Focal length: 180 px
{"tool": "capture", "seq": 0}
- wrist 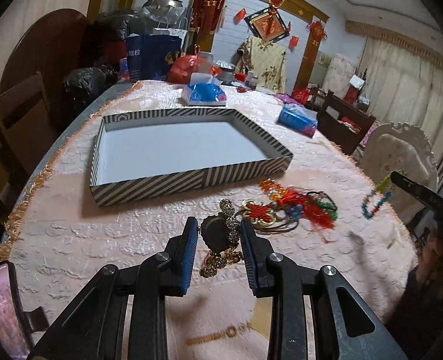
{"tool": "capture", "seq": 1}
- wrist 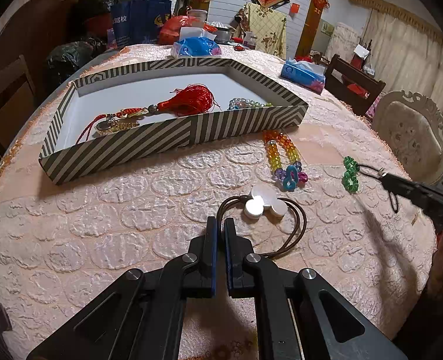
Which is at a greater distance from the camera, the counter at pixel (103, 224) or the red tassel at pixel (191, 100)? red tassel
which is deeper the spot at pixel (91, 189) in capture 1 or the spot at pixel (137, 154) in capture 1 spot at pixel (137, 154) in capture 1
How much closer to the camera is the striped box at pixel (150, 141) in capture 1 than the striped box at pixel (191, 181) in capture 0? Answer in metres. 0.088
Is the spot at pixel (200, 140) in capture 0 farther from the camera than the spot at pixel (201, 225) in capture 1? yes
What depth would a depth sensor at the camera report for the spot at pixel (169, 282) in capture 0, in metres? 0.065
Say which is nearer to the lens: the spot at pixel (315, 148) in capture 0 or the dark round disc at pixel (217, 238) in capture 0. dark round disc at pixel (217, 238) in capture 0
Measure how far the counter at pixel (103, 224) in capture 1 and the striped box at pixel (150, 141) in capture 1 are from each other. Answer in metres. 0.080
